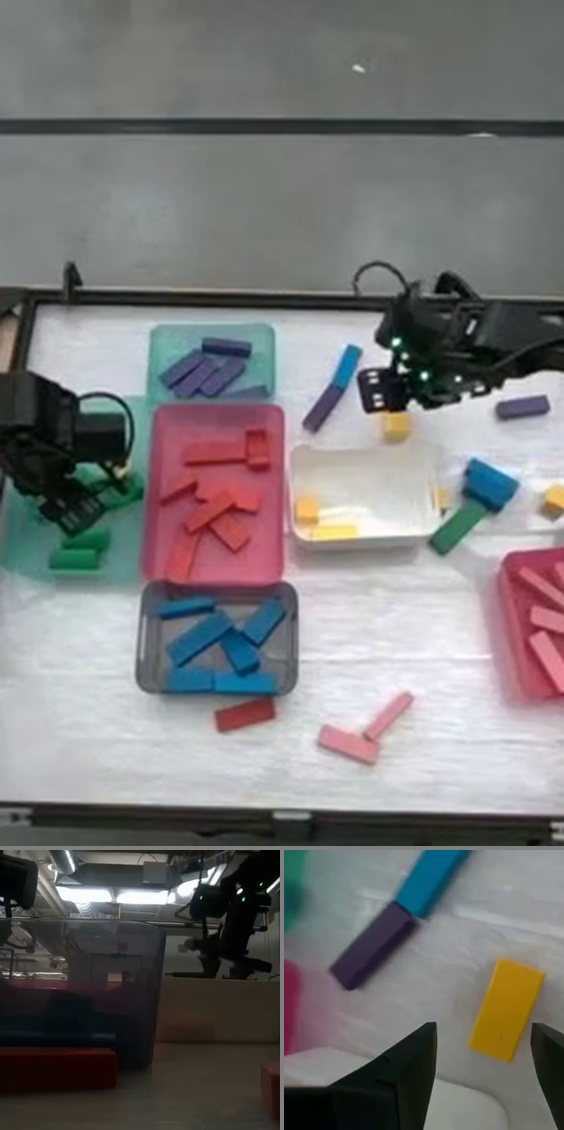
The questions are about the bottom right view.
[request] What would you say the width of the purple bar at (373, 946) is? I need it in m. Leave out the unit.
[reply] 0.027
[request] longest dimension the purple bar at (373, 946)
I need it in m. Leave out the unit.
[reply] 0.078
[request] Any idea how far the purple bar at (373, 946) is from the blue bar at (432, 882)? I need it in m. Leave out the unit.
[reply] 0.065
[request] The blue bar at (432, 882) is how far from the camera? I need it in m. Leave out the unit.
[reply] 0.178
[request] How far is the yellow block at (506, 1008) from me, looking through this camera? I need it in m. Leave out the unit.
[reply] 0.159
